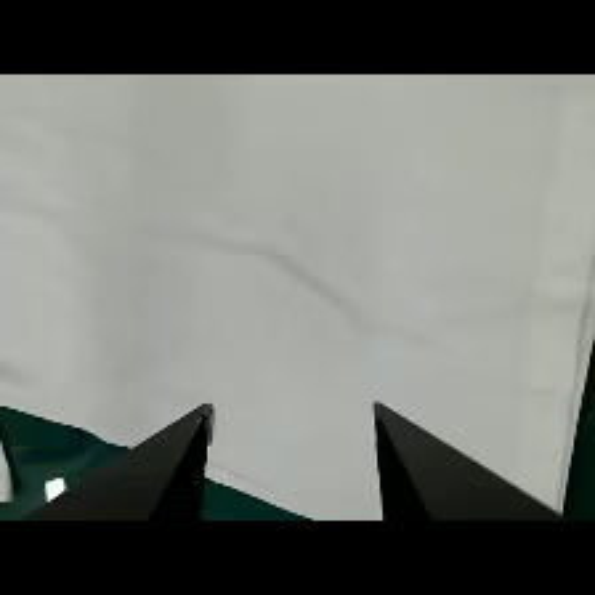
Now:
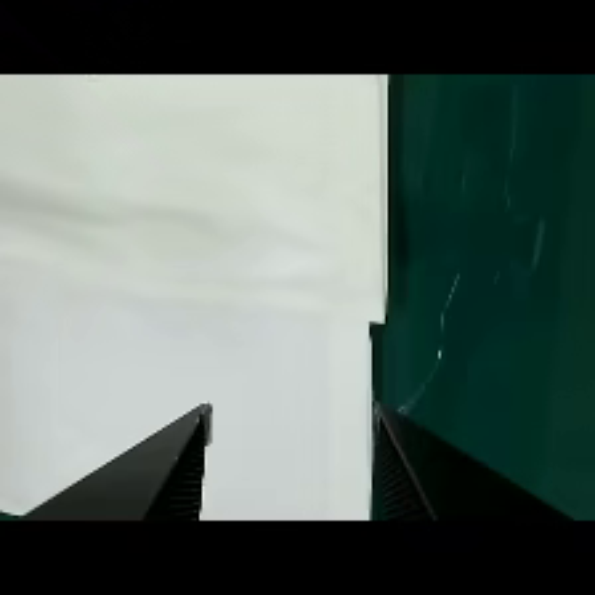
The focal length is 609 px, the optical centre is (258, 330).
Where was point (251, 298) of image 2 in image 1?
[444, 222]
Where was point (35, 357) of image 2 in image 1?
[193, 279]
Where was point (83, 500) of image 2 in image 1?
on the gripper
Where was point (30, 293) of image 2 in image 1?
[196, 209]
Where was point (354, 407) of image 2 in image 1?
[560, 364]
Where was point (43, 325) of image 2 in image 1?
[206, 245]
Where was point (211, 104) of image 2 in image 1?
out of view
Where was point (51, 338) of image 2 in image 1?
[212, 260]
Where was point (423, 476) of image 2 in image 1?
on the gripper
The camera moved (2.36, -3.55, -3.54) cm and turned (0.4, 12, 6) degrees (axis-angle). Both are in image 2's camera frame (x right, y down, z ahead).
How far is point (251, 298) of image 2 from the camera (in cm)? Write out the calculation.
In image 1: (444, 222)
Lens distortion: small
Without the rotation = (444, 222) rotated by (-0.4, -12, -6) degrees = (300, 219)
Parallax in y = 219 − 298 = -79 px
Pixels from centre = 219 − 330 = -111 px
Depth = (focal length × move down − pixels from centre × move ahead) / parallax = (609 × (-3.55) − (-111) × (-3.54)) / (-79) = (-2161.95 − 392.94) / (-79) = -2554.89 / (-79) = 32.3 cm
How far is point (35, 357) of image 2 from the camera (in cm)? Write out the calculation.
In image 1: (193, 279)
Lens distortion: small
Without the rotation = (193, 279) rotated by (-0.4, -12, -6) degrees = (54, 295)
Parallax in y = 295 − 357 = -62 px
Pixels from centre = 295 − 330 = -35 px
Depth = (focal length × move down − pixels from centre × move ahead) / parallax = (609 × (-3.55) − (-35) × (-3.54)) / (-62) = (-2161.95 − 123.9) / (-62) = -2285.85 / (-62) = 36.9 cm
